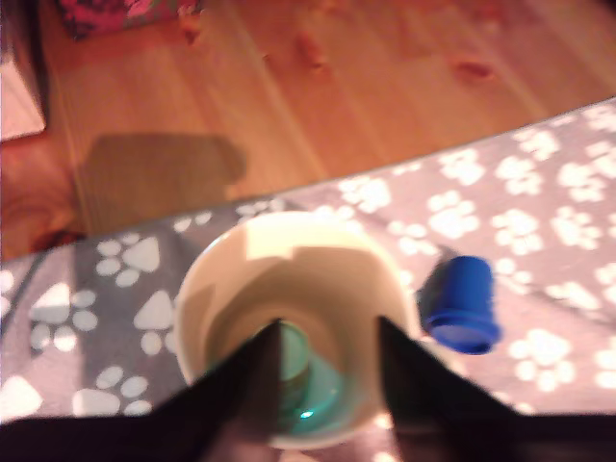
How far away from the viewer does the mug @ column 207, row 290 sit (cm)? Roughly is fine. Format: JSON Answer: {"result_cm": 16}
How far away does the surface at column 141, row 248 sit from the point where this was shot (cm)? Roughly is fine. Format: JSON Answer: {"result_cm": 23}
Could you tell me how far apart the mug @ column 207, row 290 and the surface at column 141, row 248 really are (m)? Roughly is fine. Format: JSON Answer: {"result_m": 0.08}
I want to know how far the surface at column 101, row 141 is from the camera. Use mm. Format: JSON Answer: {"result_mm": 265}
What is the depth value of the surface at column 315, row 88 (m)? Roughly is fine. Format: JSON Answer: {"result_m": 0.32}
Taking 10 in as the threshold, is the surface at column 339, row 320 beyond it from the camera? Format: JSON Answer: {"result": false}
